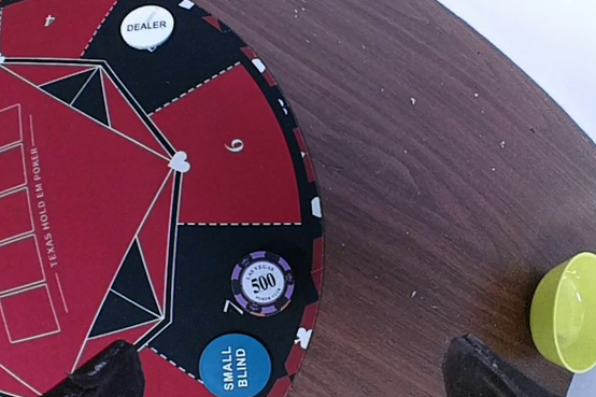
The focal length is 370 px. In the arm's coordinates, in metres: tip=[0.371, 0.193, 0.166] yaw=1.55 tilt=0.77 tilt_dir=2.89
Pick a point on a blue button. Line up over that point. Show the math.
Blue button: at (236, 360)
Spot straight below the gripper: (244, 323)
Offset right in the image ~ -0.006 m
Offset up in the image ~ -0.026 m
Image right, in the arm's axes = (cos(yaw), sin(yaw)) = (cos(1.55), sin(1.55)) = (0.021, 1.000)
Image up, in the arm's axes = (-sin(yaw), cos(yaw)) = (-1.000, 0.021)
Move = offset right * image right + offset up * image up = -0.006 * (0.021, 1.000) + (-0.026) * (-1.000, 0.021) = (0.026, -0.007) m
New position = tip + move = (0.371, 0.193) + (0.026, -0.007) = (0.397, 0.186) m
Distance to move = sqrt(0.026**2 + (-0.007)**2) = 0.027 m
Lined up before the move (within 0.02 m)? 0.027 >= 0.02, so no
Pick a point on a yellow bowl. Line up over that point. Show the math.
Yellow bowl: at (573, 306)
Spot straight below the gripper: (244, 323)
Offset right in the image ~ 0.328 m
Offset up in the image ~ -0.024 m (measured parallel to the ground, though from here the point appears above the landing spot)
Image right, in the arm's axes = (cos(yaw), sin(yaw)) = (cos(1.55), sin(1.55)) = (0.021, 1.000)
Image up, in the arm's axes = (-sin(yaw), cos(yaw)) = (-1.000, 0.021)
Move = offset right * image right + offset up * image up = 0.328 * (0.021, 1.000) + (-0.024) * (-1.000, 0.021) = (0.031, 0.327) m
New position = tip + move = (0.371, 0.193) + (0.031, 0.327) = (0.402, 0.520) m
Distance to move = sqrt(0.031**2 + 0.327**2) = 0.328 m
Lined up before the move (within 0.02 m)? 0.328 >= 0.02, so no
